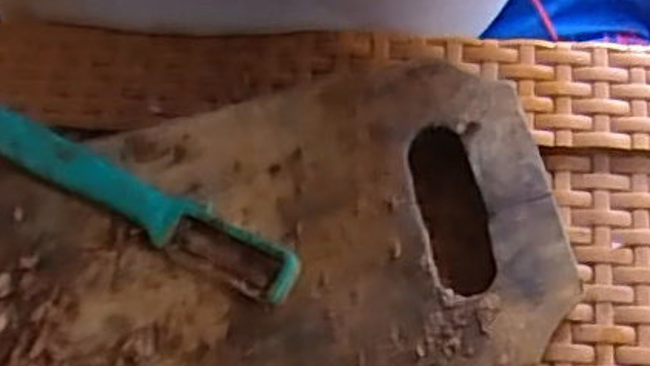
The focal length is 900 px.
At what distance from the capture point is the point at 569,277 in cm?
36.9

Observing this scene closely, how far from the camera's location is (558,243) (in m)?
0.375

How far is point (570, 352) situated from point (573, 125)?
10.8cm

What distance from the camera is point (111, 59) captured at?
46.5 centimetres

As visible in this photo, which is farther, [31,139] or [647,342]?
[31,139]

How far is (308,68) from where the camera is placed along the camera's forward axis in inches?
17.47

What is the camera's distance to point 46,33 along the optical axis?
47.9 cm

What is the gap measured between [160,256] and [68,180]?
5.1 centimetres

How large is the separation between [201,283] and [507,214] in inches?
5.22

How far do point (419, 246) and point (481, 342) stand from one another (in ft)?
0.158

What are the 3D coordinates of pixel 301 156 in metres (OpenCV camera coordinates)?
(-0.010, -0.012, 0.408)

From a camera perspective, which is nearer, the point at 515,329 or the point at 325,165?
the point at 515,329

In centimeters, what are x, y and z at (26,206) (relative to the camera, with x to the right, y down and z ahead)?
(-12.7, 1.0, 41.9)

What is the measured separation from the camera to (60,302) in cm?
39.8

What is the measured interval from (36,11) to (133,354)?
0.203 meters

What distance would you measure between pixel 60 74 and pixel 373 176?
0.170m

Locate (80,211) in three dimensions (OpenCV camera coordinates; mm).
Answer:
(-103, 12, 413)

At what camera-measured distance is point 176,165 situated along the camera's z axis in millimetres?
416

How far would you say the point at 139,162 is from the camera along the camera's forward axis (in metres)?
0.419

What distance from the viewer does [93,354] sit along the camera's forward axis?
15.33 inches
